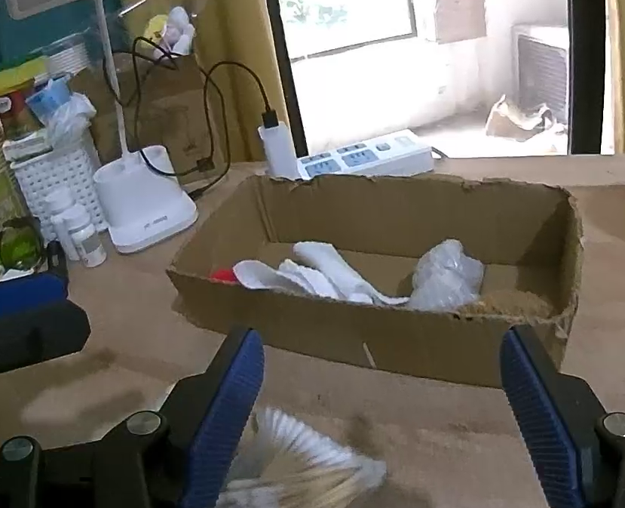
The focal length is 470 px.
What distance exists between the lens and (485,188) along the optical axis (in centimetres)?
30.3

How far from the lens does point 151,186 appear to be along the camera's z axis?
494 mm

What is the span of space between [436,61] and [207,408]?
255.2 centimetres

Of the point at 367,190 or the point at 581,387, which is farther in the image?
the point at 367,190

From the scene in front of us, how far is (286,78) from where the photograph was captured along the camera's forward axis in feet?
2.63

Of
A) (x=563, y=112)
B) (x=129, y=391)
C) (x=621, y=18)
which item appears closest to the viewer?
(x=129, y=391)

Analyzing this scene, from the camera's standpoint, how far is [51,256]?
461mm

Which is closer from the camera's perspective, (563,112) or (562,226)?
(562,226)

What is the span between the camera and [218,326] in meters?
0.34

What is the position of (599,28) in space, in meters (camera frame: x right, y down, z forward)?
(0.741, -0.586, 0.941)

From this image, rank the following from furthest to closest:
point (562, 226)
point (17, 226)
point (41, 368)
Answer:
1. point (17, 226)
2. point (41, 368)
3. point (562, 226)

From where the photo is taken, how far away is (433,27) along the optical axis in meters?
2.20

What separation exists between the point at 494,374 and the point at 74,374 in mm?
311

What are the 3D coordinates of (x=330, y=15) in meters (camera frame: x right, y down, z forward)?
(0.065, -1.215, 2.166)

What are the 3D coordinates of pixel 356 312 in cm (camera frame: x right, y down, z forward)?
(2.3, 3.1, 24.2)

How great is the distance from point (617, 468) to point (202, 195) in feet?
1.74

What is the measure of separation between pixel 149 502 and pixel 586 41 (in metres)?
1.31

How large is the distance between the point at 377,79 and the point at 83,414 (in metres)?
2.34

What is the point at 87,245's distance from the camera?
449 mm

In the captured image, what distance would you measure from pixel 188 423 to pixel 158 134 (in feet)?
1.70

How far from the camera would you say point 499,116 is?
224.2 cm

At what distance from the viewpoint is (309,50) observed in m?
2.26

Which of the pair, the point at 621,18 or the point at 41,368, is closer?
the point at 41,368
